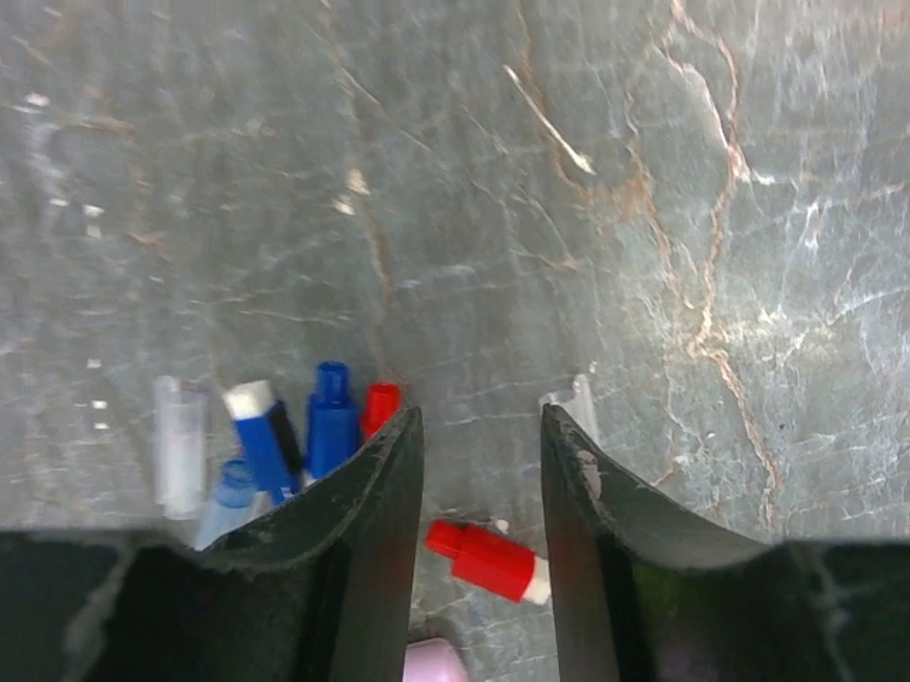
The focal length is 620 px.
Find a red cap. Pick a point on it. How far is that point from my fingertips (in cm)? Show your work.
Where the fingertips would meet: pixel (480, 420), depth ≈ 14.9 cm
Red cap: pixel (494, 561), depth ≈ 18.3 cm
Ahead = object depth - fingertip depth = 18.3 - 14.9 = 3.4 cm
Right of the fingertips ≈ 0.4 cm
Down from the fingertips ≈ 4.7 cm
Straight-line distance = sqrt(ahead^2 + right^2 + down^2) = sqrt(3.4^2 + 0.4^2 + 4.7^2) = 5.8 cm
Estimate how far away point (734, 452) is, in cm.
17.8
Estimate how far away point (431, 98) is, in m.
0.158
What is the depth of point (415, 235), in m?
0.168
